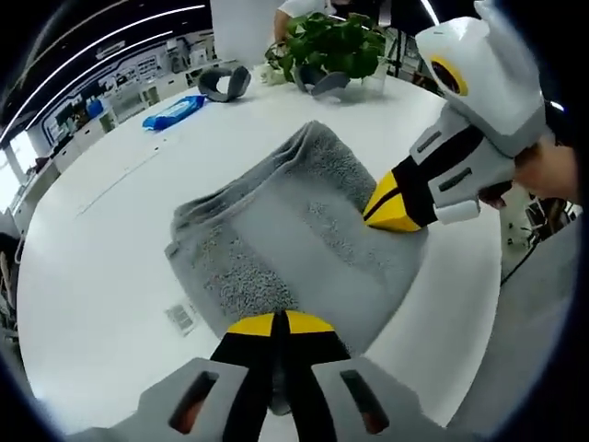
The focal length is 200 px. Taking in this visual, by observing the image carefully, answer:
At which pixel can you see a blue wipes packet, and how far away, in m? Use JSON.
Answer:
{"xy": [173, 112], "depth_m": 0.382}

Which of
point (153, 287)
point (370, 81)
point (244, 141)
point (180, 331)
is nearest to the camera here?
point (180, 331)

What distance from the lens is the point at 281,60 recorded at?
0.442 m

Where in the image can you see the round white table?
[101, 276]

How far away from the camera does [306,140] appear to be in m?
0.148

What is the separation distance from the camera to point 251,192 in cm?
15.6

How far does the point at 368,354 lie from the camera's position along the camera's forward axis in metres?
0.111

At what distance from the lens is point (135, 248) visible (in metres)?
0.171

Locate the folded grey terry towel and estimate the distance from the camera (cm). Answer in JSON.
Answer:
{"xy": [294, 249], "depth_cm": 13.7}

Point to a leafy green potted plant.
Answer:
[333, 41]

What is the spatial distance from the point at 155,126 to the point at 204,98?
173mm

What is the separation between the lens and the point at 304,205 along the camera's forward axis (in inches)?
5.97

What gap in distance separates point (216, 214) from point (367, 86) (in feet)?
2.392

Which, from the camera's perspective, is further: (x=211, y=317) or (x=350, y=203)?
(x=350, y=203)

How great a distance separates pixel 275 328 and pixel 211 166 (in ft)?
0.762

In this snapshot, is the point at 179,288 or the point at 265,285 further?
the point at 179,288

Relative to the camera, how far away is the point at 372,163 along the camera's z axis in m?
0.249

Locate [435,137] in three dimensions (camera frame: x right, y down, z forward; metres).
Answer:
(0.112, -0.065, 0.104)

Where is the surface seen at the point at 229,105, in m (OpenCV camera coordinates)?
(-0.149, -0.307, 0.422)

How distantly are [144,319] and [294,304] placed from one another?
14.0 centimetres

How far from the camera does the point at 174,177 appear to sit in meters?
0.242
